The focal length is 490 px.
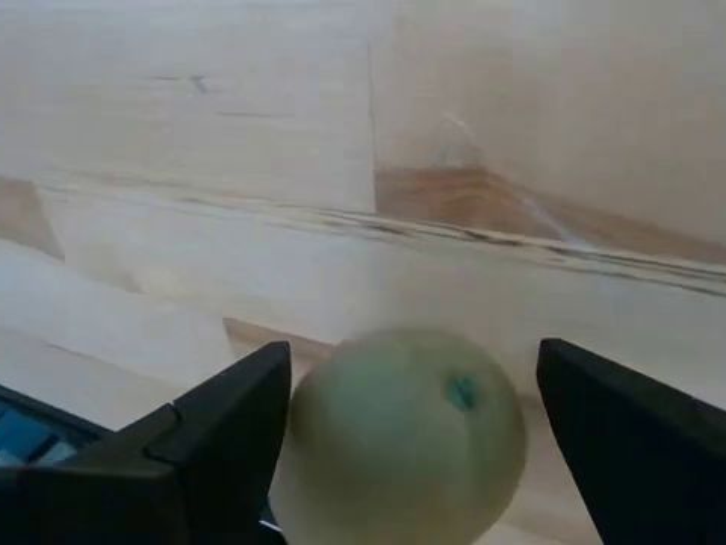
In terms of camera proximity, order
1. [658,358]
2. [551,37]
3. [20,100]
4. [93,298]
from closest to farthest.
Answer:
[551,37], [658,358], [20,100], [93,298]

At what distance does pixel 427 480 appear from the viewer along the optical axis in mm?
97

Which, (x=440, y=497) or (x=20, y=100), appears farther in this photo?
(x=20, y=100)

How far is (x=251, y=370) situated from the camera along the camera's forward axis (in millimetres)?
89

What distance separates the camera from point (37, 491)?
0.037 meters

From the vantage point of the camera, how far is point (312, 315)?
14.3 centimetres

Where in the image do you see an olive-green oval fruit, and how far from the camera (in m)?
[406, 441], 0.098 m

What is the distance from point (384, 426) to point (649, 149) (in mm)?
71

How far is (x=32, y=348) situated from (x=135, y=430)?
0.222 metres

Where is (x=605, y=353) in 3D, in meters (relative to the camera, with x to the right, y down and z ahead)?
(0.054, 0.018, 0.107)

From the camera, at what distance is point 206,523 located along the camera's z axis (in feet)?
0.216

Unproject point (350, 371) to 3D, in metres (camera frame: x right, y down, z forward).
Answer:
(-0.003, 0.021, 0.107)

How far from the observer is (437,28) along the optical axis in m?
0.089

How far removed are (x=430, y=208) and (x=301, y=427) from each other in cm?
5.5

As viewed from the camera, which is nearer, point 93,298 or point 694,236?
point 694,236

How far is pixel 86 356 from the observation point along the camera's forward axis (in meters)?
0.221

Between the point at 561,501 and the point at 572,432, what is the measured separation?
0.062 metres

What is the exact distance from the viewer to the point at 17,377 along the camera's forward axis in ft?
0.900
